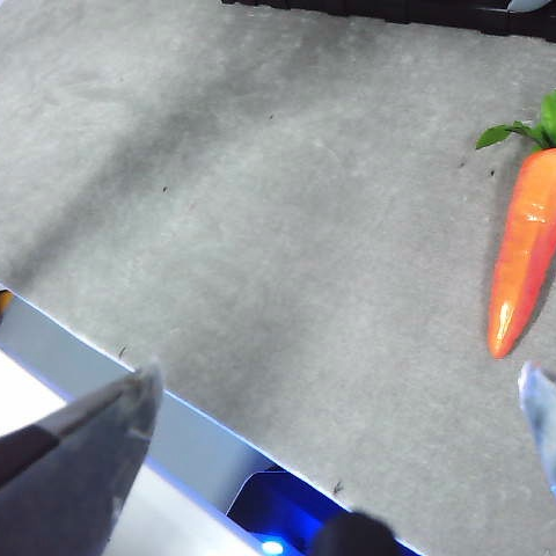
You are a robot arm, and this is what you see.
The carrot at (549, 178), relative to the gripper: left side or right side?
Right
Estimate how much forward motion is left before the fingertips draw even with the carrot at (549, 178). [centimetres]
Around 22.0 cm
